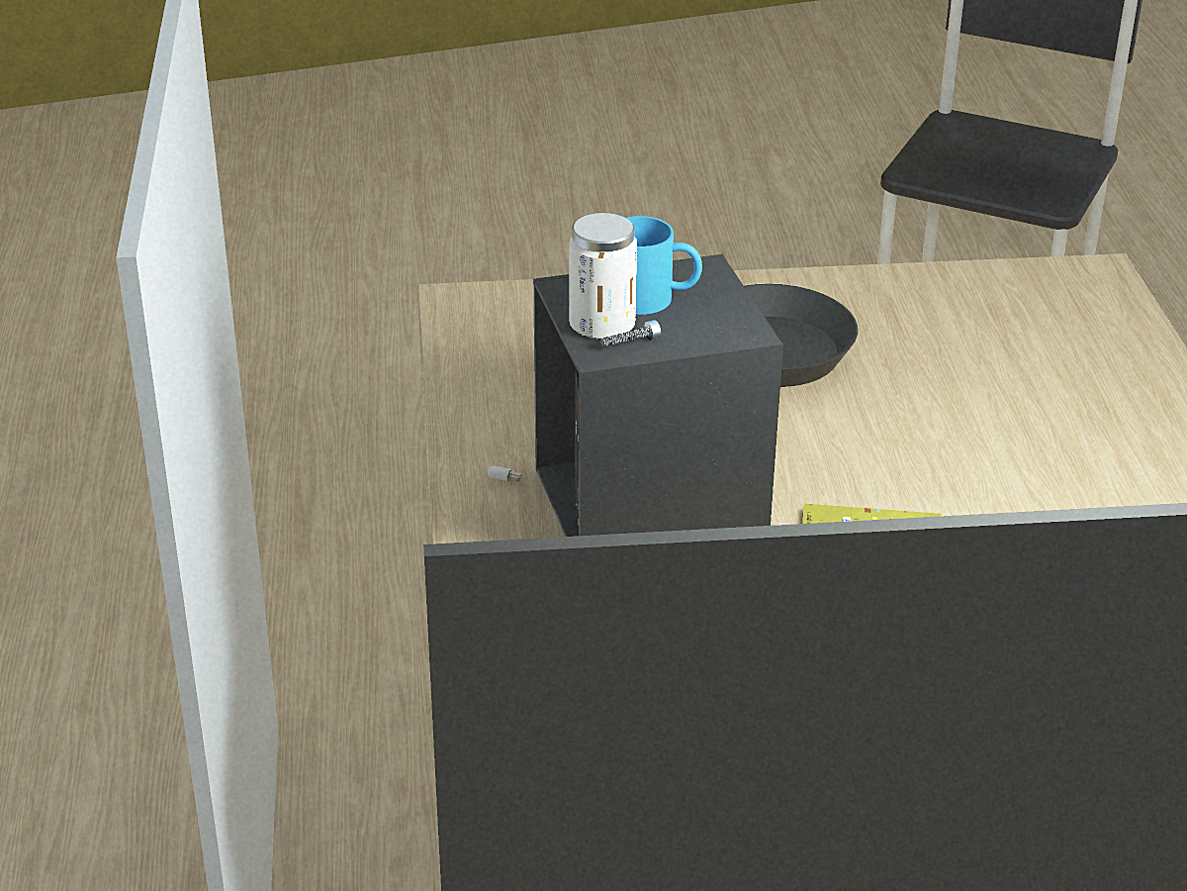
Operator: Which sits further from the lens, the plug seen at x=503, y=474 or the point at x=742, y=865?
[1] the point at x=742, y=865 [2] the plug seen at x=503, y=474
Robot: 2
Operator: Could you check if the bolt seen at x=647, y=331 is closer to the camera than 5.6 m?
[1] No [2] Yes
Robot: 2
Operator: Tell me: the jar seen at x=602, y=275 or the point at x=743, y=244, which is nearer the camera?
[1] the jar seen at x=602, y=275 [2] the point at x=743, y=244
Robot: 1
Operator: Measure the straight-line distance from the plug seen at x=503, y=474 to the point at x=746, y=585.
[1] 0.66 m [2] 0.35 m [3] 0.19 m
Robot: 1
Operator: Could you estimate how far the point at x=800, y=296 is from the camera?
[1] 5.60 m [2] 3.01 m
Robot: 2
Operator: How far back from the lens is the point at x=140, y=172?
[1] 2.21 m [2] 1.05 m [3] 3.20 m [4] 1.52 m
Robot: 1
